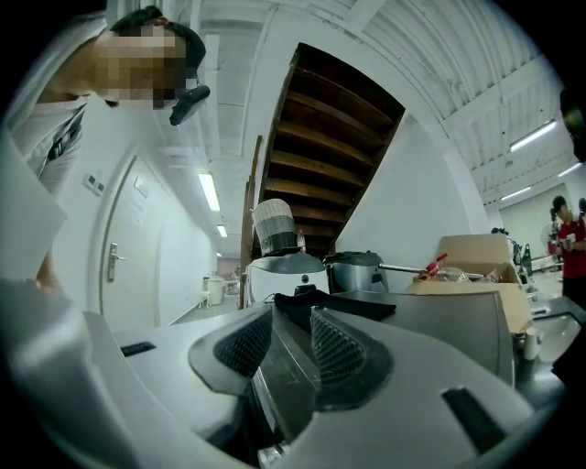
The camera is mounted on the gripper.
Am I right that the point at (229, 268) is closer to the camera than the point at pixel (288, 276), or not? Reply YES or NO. NO.
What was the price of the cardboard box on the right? The photo cannot show that.
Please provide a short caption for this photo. A fisheye view from a gripper shows a white room with a dark wooden staircase, kitchen-like equipment, a cardboard box and people at the sides.
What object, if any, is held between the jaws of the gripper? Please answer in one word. Nothing
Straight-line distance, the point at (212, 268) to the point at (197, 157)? 353.1 cm.
